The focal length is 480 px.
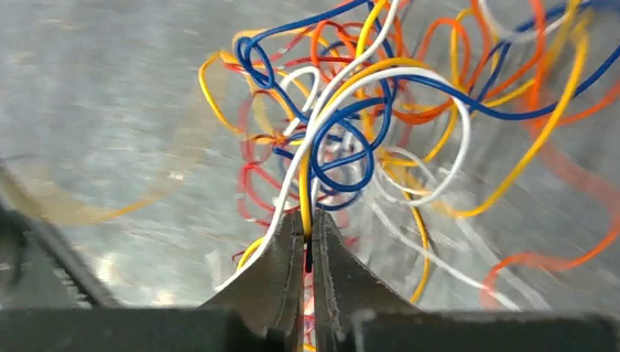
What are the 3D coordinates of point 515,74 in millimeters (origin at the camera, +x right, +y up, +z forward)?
(81, 40, 185)

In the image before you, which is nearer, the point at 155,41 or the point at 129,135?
the point at 155,41

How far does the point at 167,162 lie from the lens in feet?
1.093

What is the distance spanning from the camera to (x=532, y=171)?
182 mm

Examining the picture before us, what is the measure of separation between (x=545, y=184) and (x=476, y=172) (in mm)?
27

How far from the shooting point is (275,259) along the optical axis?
10.2cm

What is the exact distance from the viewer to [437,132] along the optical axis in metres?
0.206

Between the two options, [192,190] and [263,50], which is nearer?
[263,50]

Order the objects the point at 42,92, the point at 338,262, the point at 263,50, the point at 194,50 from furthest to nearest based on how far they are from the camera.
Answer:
the point at 42,92, the point at 194,50, the point at 263,50, the point at 338,262

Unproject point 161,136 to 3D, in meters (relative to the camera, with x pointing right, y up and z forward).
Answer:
(-0.105, 0.028, 0.337)

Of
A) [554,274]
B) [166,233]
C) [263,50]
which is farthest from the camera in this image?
[166,233]

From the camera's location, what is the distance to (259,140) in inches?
10.57

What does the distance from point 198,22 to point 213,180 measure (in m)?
0.103

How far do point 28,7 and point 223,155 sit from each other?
337mm

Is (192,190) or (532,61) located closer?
(532,61)

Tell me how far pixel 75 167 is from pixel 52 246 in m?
0.096

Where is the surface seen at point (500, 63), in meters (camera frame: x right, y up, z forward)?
(0.076, 0.045, 0.189)

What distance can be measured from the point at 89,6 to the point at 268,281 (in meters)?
0.393

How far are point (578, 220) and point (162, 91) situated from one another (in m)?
0.270

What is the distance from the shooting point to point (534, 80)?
0.593 feet

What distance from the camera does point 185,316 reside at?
0.034 meters

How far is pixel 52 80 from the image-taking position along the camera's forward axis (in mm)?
447

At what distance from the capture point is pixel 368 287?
3.44 inches
